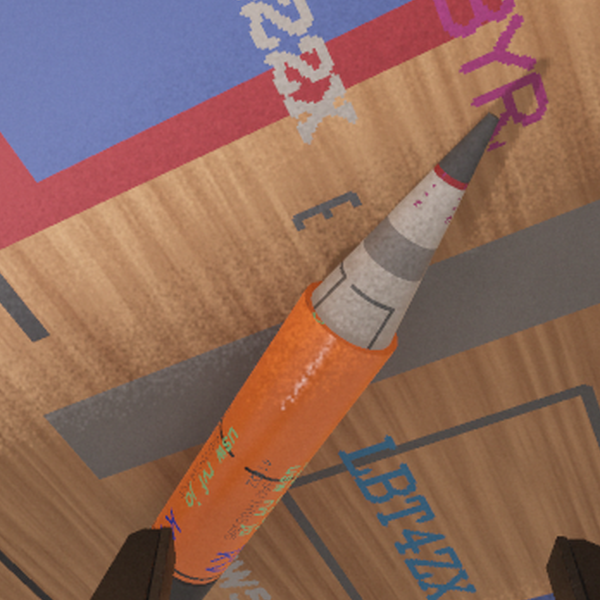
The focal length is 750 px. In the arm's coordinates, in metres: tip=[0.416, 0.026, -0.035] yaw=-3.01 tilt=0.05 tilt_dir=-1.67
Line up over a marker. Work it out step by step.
Marker: pixel (309, 378)
Where the gripper would land: (352, 445)
Gap right in the image ≈ -0.008 m
Gap up in the image ≈ 0.028 m
Image right, in the arm's axes = (cos(yaw), sin(yaw)) = (cos(-3.01), sin(-3.01)) = (-0.991, -0.131)
Image up, in the arm's axes = (-sin(yaw), cos(yaw)) = (0.131, -0.991)
Move = gap right * image right + gap up * image up = -0.008 * (-0.991, -0.131) + 0.028 * (0.131, -0.991) = (0.012, -0.027) m
Target = tip + move = (0.416, 0.026) + (0.012, -0.027) = (0.428, -0.001) m
Distance to move = sqrt(0.012^2 + (-0.027)^2) = 0.030 m
Lined up to begin with (within 0.02 m)? 0.030 >= 0.02, so no
